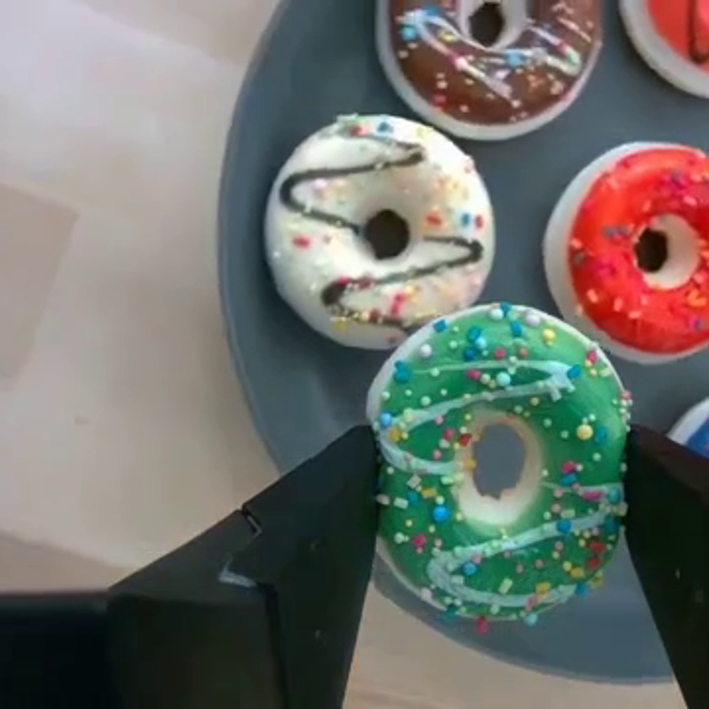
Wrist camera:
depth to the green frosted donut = 98 millimetres
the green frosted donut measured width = 37 millimetres
